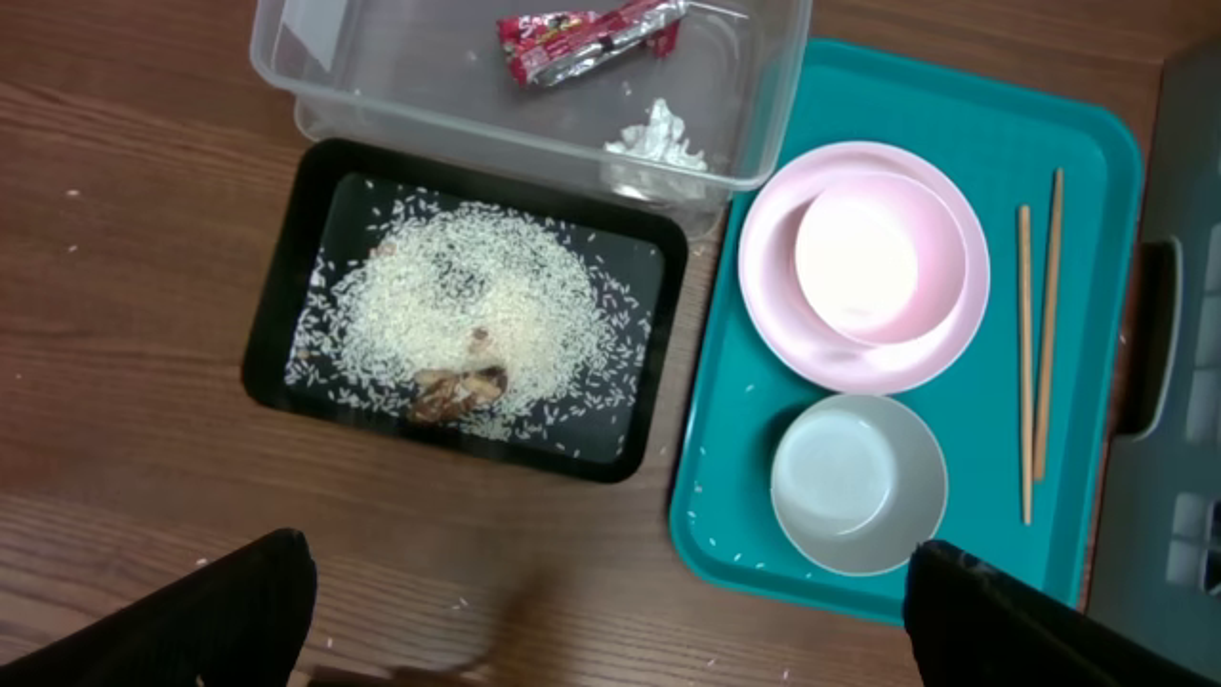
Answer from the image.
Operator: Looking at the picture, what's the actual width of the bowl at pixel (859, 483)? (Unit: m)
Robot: about 0.115 meters
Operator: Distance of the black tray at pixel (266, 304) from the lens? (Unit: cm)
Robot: about 40.8 centimeters
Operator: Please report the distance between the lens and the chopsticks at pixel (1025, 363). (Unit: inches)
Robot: about 18.2 inches
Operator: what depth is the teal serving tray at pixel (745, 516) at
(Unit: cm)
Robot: about 44.7 centimeters
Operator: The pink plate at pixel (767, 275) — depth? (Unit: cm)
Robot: about 45.2 centimeters
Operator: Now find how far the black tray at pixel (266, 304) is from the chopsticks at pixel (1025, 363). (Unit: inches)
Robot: about 21.5 inches
